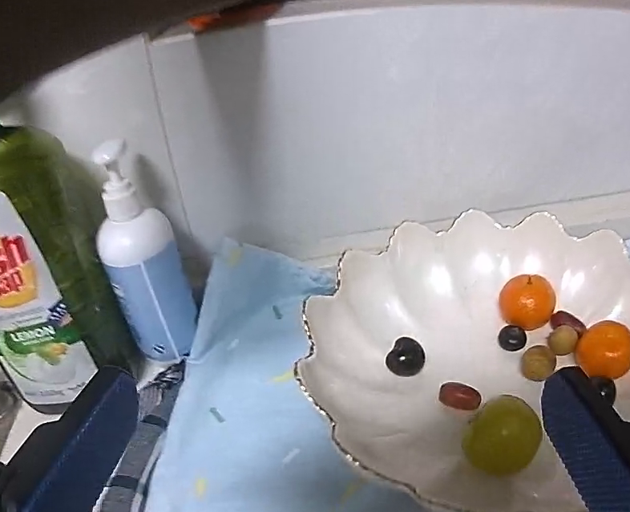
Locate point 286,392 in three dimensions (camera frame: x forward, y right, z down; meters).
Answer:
(0.357, -0.022, 0.102)

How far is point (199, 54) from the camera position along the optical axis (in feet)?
1.08

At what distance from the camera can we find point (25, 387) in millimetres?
334

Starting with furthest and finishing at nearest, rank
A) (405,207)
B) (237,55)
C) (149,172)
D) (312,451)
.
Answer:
(405,207)
(149,172)
(237,55)
(312,451)

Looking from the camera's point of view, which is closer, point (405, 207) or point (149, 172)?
point (149, 172)

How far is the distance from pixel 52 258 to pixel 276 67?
0.680ft

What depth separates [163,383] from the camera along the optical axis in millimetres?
368

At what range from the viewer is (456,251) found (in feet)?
1.33

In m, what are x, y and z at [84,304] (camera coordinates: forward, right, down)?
(0.323, -0.164, 0.036)

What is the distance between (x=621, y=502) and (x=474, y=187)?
36.7cm

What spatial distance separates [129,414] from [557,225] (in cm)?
37.7

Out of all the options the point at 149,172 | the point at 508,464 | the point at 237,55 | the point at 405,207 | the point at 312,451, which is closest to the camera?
the point at 508,464

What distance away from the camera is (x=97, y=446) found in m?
0.09

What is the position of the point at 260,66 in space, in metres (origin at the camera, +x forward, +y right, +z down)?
(0.340, -0.041, -0.138)

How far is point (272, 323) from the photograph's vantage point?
412mm

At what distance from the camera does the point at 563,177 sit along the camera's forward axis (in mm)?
413

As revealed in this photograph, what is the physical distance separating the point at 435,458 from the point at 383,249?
197 millimetres

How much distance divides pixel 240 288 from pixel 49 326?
15.8 centimetres

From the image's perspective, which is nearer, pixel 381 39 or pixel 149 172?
pixel 381 39

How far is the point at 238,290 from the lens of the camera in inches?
15.81

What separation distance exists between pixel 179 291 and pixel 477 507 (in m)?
0.26

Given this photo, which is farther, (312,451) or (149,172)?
(149,172)

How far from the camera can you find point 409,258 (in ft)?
1.31
